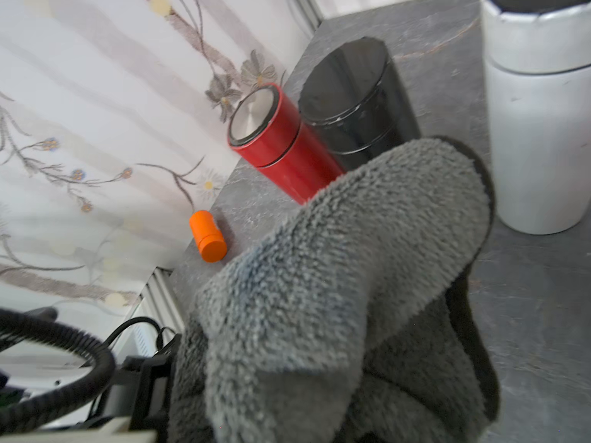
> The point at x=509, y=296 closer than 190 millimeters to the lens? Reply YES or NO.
NO
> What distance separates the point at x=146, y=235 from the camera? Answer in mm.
601 millimeters
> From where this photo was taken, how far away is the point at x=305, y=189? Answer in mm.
250 millimeters
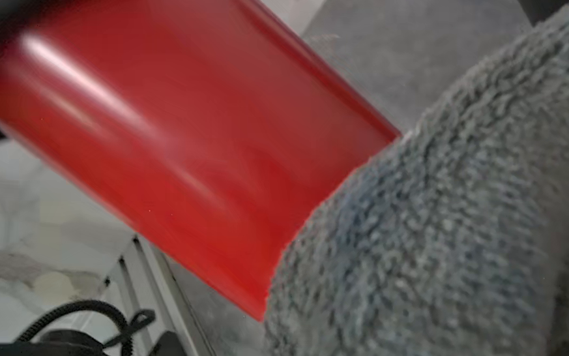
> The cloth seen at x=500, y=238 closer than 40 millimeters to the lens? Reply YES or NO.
NO
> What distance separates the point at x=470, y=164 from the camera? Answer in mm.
59 millimeters
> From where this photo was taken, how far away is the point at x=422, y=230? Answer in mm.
59 millimeters
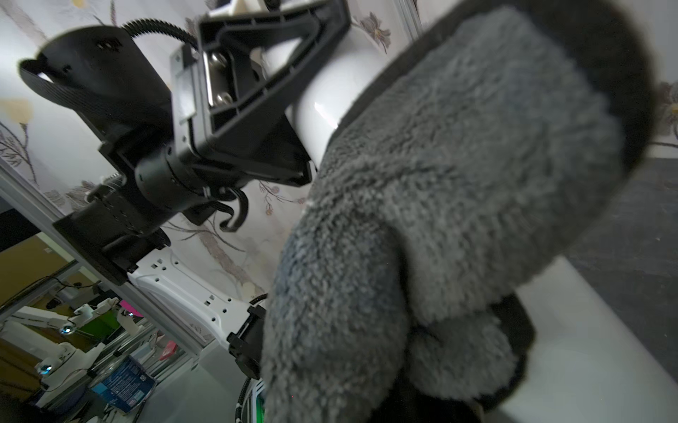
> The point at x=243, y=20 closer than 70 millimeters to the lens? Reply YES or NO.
NO
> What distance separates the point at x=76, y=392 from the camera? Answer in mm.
842 millimeters
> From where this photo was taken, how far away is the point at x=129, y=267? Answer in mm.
348 millimeters
